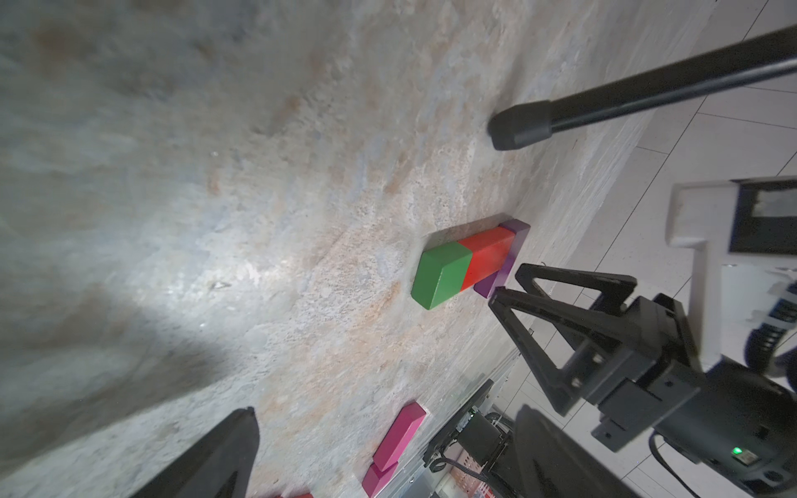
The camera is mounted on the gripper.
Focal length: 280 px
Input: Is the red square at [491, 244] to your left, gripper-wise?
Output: No.
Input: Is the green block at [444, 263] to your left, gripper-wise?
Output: No.
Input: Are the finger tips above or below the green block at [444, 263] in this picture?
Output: Below.
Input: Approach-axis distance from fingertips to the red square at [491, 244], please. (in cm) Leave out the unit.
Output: 10.1
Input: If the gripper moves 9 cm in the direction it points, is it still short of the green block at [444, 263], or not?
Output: No.
